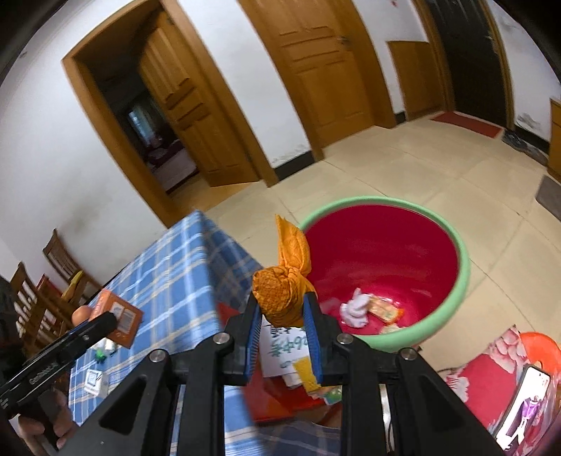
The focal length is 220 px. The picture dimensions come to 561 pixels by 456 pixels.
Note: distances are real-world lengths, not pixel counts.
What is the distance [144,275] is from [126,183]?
133.9 centimetres

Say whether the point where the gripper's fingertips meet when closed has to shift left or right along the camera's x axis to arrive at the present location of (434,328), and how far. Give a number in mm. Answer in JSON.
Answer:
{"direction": "right", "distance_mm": 140}

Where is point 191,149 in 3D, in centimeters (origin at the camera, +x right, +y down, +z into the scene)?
(-94.0, -99.0, 197.7)

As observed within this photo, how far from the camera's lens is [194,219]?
1.516 ft

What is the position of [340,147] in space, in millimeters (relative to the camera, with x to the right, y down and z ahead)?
(519, -844, 1710)

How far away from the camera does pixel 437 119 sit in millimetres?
1512

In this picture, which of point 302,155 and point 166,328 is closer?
point 166,328

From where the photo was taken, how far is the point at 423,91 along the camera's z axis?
1468 mm

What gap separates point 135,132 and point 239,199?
9.818 ft

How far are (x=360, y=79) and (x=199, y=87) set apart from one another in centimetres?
147.0

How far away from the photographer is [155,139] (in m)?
3.128

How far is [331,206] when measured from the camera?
0.330 meters

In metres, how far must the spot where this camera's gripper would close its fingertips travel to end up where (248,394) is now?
0.134

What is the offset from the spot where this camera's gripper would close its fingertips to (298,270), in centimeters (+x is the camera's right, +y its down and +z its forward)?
(0.9, -2.0, 0.4)

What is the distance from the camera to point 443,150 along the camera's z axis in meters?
1.146

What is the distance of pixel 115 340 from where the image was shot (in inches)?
5.45

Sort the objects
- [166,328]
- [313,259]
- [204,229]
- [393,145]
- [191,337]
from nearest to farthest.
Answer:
1. [191,337]
2. [166,328]
3. [313,259]
4. [204,229]
5. [393,145]

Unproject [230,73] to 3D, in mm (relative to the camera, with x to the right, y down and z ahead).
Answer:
(-340, -1152, 1089)

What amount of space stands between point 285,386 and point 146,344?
302mm

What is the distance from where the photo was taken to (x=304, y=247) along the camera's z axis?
0.481 feet

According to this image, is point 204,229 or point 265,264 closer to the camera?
point 204,229

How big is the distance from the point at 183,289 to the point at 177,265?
0.073 metres

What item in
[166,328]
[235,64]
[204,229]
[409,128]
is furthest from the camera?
[409,128]

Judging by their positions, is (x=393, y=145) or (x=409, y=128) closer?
(x=393, y=145)

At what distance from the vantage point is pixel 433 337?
0.517 m

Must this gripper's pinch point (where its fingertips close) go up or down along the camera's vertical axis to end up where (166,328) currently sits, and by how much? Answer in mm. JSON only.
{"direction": "down", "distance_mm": 86}

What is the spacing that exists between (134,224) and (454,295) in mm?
1911
